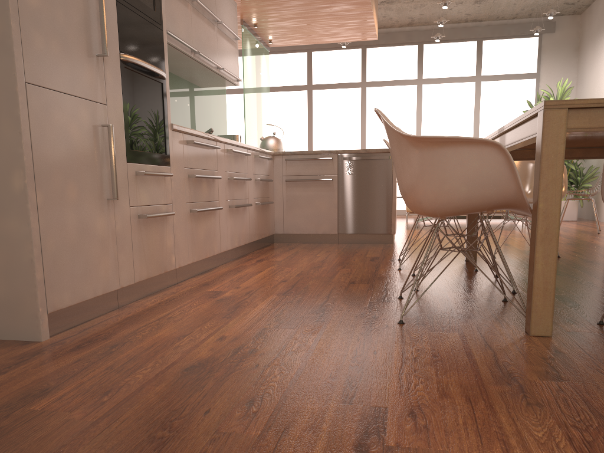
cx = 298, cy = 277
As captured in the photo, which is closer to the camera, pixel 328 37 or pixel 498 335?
pixel 498 335

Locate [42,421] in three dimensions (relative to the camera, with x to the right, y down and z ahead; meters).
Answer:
(-0.60, 0.34, 1.22)

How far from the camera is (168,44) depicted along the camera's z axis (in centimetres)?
361

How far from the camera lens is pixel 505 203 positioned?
6.42 feet

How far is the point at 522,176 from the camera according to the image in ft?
14.1

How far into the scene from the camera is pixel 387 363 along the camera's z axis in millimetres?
1601

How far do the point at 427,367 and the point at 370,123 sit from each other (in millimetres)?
8877

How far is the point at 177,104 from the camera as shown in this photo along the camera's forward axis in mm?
4593

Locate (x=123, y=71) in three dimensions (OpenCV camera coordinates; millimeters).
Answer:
(-797, -938, 2378)

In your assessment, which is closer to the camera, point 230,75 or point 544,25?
point 230,75

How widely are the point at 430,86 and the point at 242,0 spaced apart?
4789 mm

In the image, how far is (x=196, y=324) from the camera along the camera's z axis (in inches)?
82.2

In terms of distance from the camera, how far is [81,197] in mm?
2083

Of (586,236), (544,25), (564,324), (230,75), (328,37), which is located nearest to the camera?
(564,324)

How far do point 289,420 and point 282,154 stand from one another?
4.17 meters

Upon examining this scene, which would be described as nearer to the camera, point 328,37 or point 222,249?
point 222,249

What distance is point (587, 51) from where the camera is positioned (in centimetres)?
848

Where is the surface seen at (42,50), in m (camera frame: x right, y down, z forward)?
(-0.91, -0.80, 1.85)

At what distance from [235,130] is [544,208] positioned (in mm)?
9195

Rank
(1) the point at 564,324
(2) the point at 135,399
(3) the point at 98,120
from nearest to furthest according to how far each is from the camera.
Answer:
(2) the point at 135,399 < (1) the point at 564,324 < (3) the point at 98,120

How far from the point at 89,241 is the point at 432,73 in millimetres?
8762

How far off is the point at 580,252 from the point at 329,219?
7.21 ft

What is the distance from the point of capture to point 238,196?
407 cm
